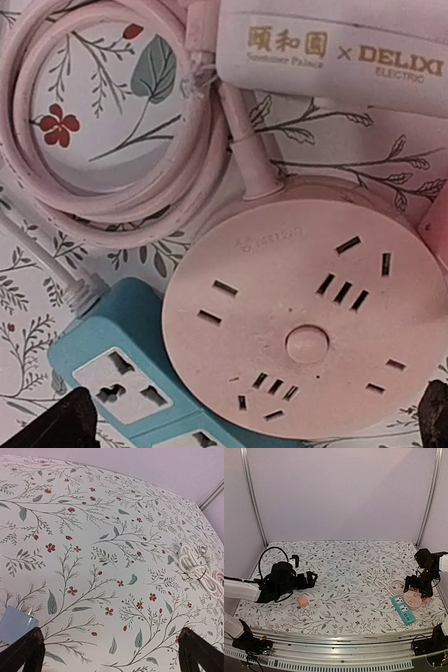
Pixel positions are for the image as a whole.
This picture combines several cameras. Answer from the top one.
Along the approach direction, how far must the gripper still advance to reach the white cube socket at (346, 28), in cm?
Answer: Roughly 1.2 centimetres.
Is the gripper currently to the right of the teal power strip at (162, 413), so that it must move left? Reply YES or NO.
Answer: YES.
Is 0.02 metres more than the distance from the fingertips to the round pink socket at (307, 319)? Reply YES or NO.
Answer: NO.
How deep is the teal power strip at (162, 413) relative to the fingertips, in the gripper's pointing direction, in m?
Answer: Roughly 0.030 metres.
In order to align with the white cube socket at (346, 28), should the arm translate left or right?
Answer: Right.
